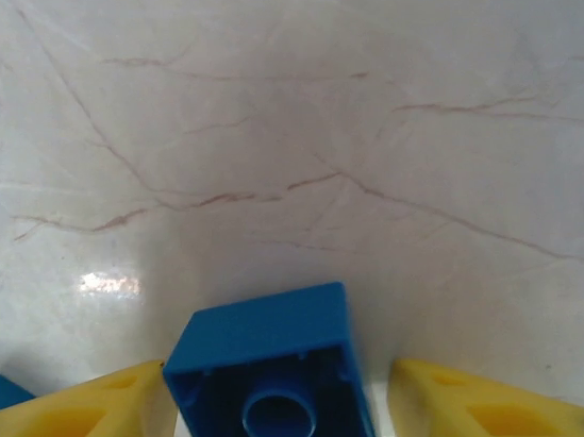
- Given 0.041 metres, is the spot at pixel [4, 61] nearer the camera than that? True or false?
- False.
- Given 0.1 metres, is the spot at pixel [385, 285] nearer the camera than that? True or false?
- True.
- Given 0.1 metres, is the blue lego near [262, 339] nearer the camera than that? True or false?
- True.
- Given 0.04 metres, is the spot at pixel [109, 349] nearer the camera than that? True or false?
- False.
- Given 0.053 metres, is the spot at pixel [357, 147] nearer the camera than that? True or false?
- False.
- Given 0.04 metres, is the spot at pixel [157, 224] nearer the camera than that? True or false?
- False.
